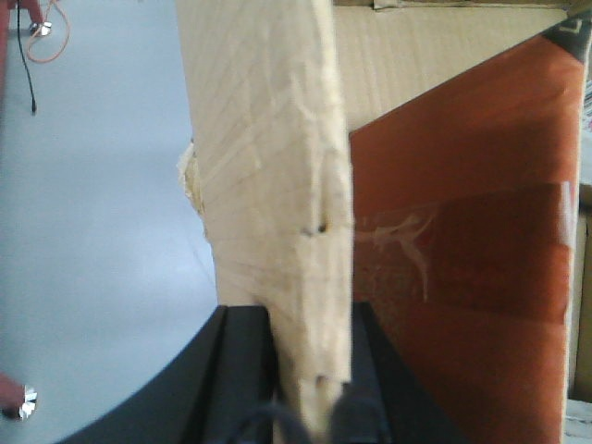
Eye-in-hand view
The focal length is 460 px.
What distance separates pixel (411, 89) from the red-brown panel at pixel (462, 278) (cm)? Tell me briefly. Answer: Taking depth into account, pixel (411, 89) and the red-brown panel at pixel (462, 278) are 17.8 cm apart.
Taking 8.6 cm as the threshold, is the red-brown panel at pixel (462, 278) beyond it from the camera? Answer: yes
Pixel (523, 335) — depth (cm)? Tell me briefly. Answer: From the viewpoint of this photo, pixel (523, 335) is 13.4 cm away.
Report the depth value at pixel (297, 185). I need it in cm. Tell me briefly. Answer: The distance from the camera to pixel (297, 185) is 9.7 cm.
Can you tell if pixel (436, 335) is more than 11 cm away from the camera? Answer: yes
